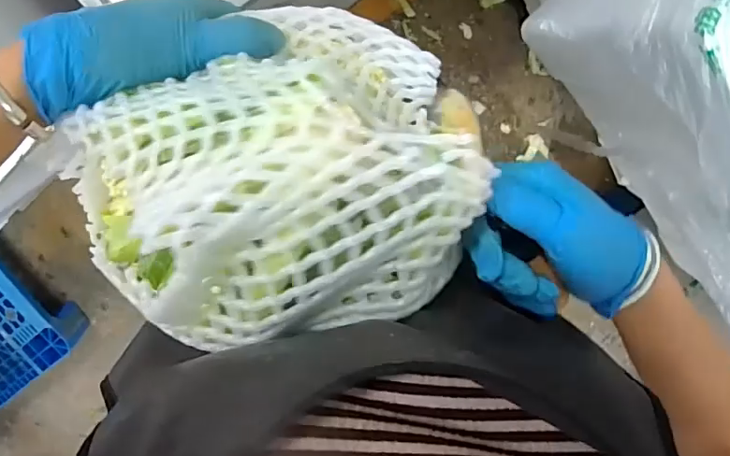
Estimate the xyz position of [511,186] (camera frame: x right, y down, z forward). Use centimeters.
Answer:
(7.9, -2.3, 30.2)

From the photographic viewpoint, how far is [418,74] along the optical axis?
33.0cm

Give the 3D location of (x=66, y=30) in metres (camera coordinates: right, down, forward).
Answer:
(-0.137, -0.097, 0.236)

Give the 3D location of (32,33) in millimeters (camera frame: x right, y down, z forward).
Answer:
(-153, -97, 229)

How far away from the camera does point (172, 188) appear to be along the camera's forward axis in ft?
0.75

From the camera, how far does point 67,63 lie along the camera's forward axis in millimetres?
239

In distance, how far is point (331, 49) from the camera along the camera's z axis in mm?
318

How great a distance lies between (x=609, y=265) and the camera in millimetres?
322

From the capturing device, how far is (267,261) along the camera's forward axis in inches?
9.58

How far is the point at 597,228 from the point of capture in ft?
1.03

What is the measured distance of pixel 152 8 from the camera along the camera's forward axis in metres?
0.27

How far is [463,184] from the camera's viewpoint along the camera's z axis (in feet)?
0.81
